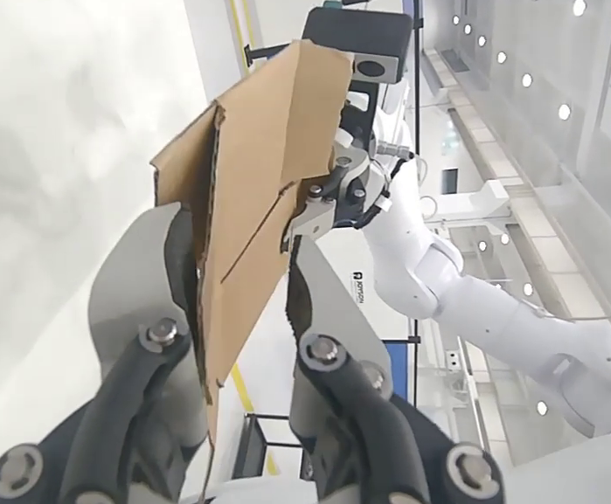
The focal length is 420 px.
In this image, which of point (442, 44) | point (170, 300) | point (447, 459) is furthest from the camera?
point (442, 44)

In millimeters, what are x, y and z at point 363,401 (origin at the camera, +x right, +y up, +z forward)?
(11, -28, 80)

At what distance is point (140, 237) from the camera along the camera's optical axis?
0.360 ft

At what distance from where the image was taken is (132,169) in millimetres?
419

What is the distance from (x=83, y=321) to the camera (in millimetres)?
335

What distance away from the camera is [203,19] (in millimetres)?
2193

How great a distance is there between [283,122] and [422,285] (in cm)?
43.9

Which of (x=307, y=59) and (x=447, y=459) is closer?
(x=447, y=459)

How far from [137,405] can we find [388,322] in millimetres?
4257

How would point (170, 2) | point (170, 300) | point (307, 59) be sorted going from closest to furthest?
point (170, 300), point (307, 59), point (170, 2)

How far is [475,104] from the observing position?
687.7cm

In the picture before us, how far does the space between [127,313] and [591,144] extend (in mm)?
6228

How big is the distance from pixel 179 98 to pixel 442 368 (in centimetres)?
571.2

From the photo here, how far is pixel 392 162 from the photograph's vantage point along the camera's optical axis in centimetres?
40.9

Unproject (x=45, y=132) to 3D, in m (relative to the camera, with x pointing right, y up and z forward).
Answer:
(-0.198, 0.092, 0.295)

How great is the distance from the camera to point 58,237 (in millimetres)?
308

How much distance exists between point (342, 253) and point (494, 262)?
3330 mm

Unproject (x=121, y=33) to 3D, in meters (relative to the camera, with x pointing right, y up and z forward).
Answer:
(-0.187, 0.224, 0.401)

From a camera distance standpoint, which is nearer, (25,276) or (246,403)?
(25,276)

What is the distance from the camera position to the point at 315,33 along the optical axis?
0.876 ft

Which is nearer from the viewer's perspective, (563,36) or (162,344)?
(162,344)

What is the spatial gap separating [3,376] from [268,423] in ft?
8.60

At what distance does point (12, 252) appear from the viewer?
262 mm
